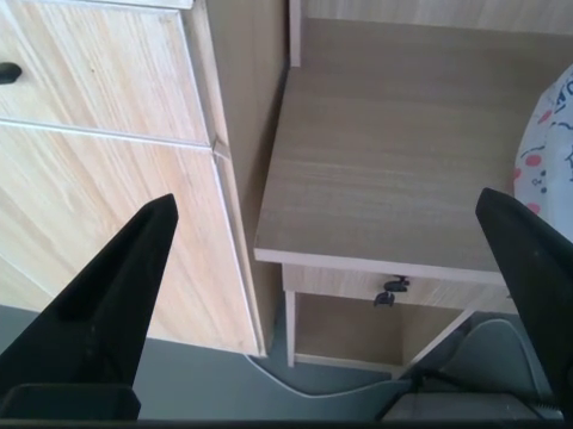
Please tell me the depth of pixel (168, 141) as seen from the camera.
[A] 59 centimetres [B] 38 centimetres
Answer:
[B] 38 centimetres
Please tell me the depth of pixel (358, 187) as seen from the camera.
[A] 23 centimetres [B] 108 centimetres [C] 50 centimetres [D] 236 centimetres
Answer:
[C] 50 centimetres
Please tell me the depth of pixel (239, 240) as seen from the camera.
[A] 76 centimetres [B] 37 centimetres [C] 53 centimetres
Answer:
[C] 53 centimetres
